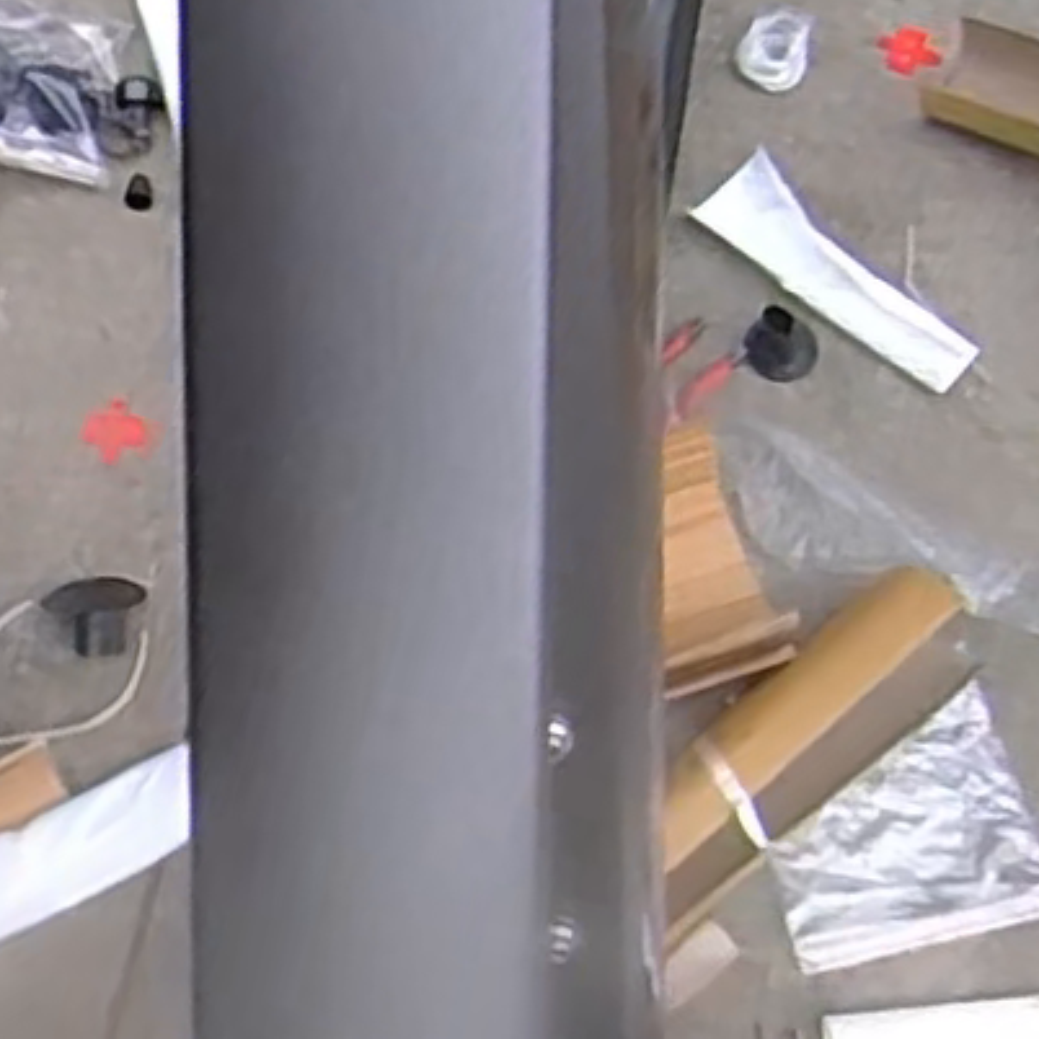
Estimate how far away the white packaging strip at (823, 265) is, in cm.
99.6
